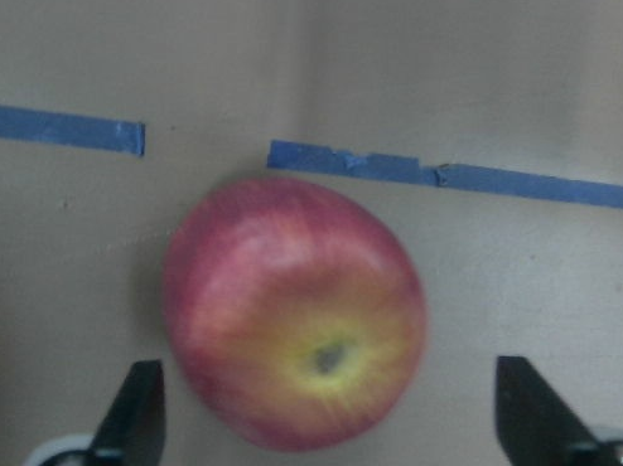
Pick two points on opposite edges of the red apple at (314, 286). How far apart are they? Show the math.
Actual size ≈ 8.0 cm
Opposite edges: (202, 398), (379, 222)
Size in pixels = √((379 − 202)² + (398 − 222)²) = 250 px
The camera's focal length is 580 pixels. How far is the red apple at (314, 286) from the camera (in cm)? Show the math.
Distance = focal length × actual size / size in pixels = 580 × 8.0 / 250 = 18.6 cm
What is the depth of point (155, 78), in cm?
19.2
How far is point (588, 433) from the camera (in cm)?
11.2
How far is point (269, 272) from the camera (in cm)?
16.8
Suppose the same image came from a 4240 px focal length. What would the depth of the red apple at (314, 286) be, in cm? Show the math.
Distance = focal length × actual size / size in pixels = 4240 × 8.0 / 250 = 135.7 cm
